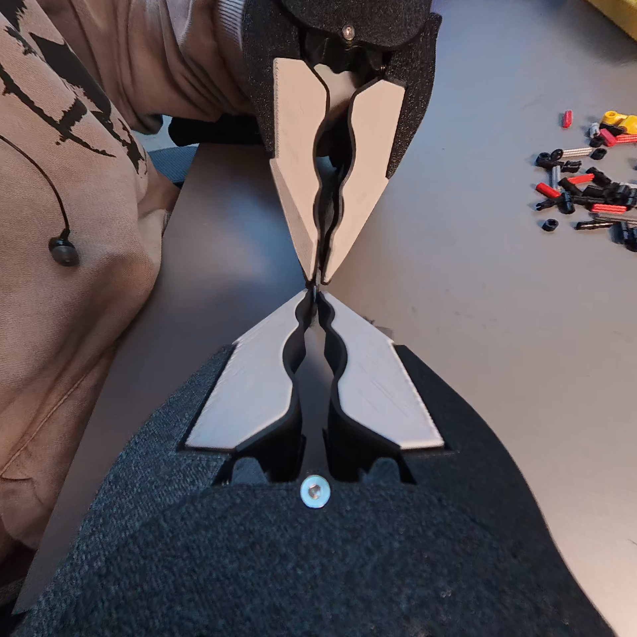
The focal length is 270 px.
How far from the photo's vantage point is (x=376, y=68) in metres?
0.13

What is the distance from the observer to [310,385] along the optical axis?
162mm

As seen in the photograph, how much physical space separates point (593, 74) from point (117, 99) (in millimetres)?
429

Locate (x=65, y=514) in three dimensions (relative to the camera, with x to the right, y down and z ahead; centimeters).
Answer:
(-14.8, 11.5, 15.6)

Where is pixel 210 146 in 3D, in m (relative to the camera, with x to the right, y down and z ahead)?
(-0.119, -0.189, 0.294)

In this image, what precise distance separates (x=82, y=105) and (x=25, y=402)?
20.2 centimetres

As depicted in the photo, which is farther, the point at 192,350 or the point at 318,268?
the point at 192,350

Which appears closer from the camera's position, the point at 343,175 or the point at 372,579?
the point at 372,579

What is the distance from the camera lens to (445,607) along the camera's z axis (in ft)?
0.13

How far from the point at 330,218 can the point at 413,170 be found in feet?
0.28

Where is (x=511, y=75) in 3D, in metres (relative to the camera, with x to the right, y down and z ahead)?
(0.181, -0.228, 0.250)

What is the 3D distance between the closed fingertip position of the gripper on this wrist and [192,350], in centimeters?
10.3

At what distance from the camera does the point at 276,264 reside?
207 mm

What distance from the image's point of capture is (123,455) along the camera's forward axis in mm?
61

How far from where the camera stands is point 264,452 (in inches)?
2.65

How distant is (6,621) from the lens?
13.5cm

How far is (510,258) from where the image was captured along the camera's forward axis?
174 mm

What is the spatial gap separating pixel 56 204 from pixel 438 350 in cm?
25.3

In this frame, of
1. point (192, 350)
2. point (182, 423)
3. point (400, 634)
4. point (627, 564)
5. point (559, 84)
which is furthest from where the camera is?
point (559, 84)

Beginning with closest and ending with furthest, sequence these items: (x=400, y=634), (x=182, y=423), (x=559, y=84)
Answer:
(x=400, y=634), (x=182, y=423), (x=559, y=84)

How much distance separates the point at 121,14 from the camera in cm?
21.5

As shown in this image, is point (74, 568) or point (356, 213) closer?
point (74, 568)

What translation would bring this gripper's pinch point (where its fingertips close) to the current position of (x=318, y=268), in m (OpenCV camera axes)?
(0.000, -0.015, 0.003)

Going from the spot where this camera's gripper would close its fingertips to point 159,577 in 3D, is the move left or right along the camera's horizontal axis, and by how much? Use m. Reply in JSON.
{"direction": "left", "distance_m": 0.025}

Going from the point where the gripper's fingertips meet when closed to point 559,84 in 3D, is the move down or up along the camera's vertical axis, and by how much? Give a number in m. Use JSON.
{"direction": "up", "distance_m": 0.191}

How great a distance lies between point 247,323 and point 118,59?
0.861 feet

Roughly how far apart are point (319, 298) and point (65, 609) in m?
0.11
